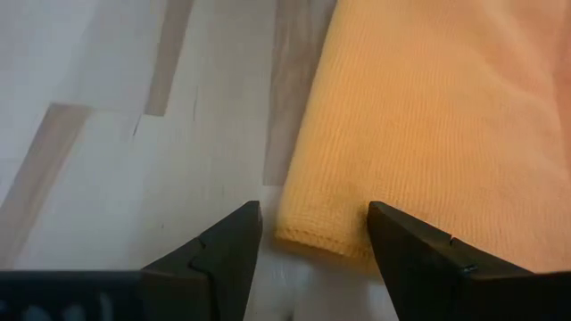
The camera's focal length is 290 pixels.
the orange towel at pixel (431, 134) forward offset from the jaw tips along the approach axis (centimeters) ... 3.6
lateral and vertical TCP move to the orange towel (centimeters; use signs: + is right and down) ... 5.7, -2.1
